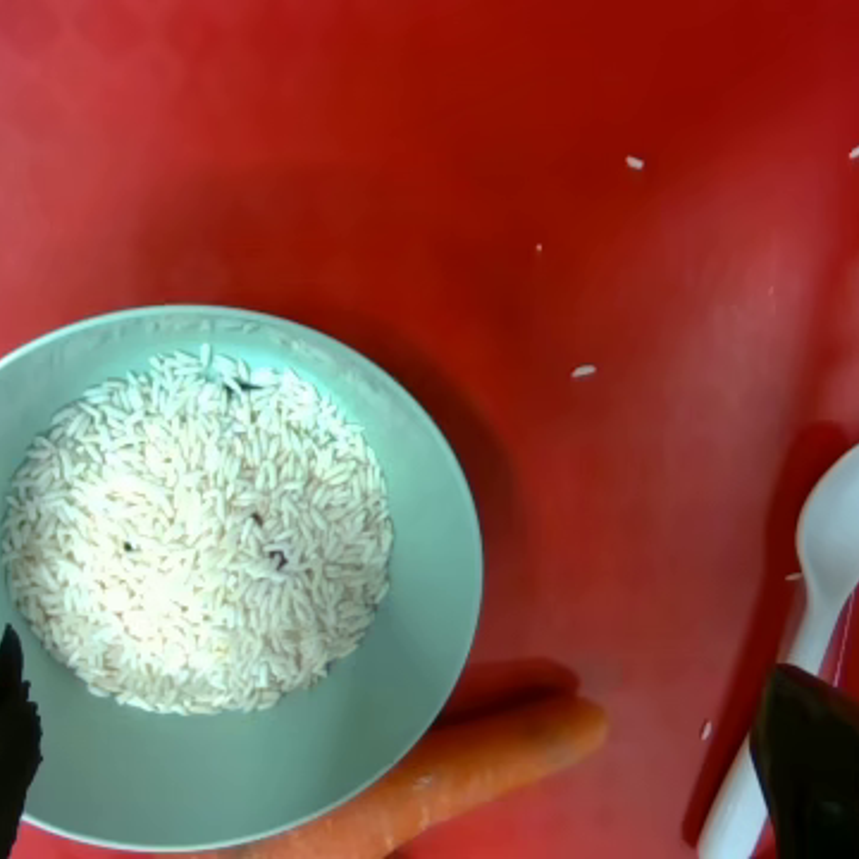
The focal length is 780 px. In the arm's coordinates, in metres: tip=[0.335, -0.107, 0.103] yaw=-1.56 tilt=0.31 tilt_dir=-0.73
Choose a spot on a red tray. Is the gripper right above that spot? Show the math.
Red tray: at (332, 163)
Spot straight below the gripper: (304, 477)
Gap right in the picture: about 0.009 m
Gap up in the picture: about 0.076 m
Picture right, in the arm's axes = (cos(yaw), sin(yaw)) = (cos(-1.56), sin(-1.56)) = (0.011, -1.000)
Picture up, in the arm's axes = (-sin(yaw), cos(yaw)) = (1.000, 0.011)
Move = gap right * picture right + gap up * picture up = 0.009 * (0.011, -1.000) + 0.076 * (1.000, 0.011) = (0.076, -0.008) m
Target = tip + move = (0.335, -0.107) + (0.076, -0.008) = (0.411, -0.115) m
Distance to move = sqrt(0.076^2 + (-0.008)^2) = 0.076 m
Lined up (within 0.02 m)? 0.076 >= 0.02, so no
